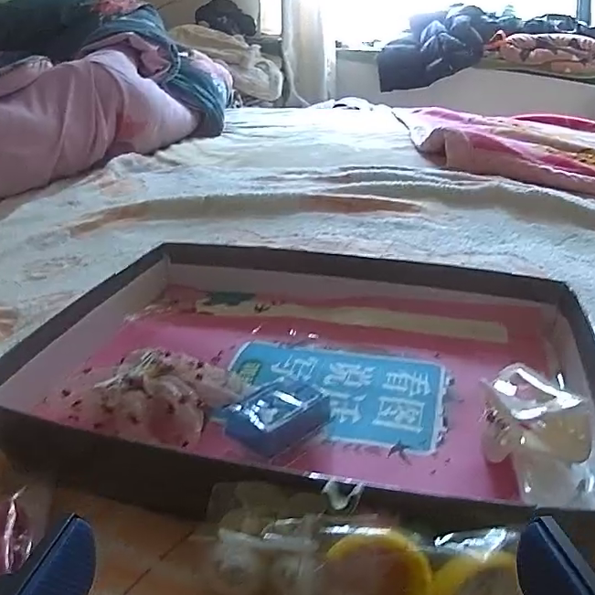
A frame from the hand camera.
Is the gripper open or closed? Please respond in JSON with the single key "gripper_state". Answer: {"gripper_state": "open"}
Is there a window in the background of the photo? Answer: Yes, there is.
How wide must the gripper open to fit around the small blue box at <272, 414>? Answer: 4.5 centimeters
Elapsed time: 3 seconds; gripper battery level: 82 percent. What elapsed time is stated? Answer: The stated elapsed time is 3 seconds.
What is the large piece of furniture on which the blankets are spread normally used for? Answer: It is normally used for sleeping or resting.
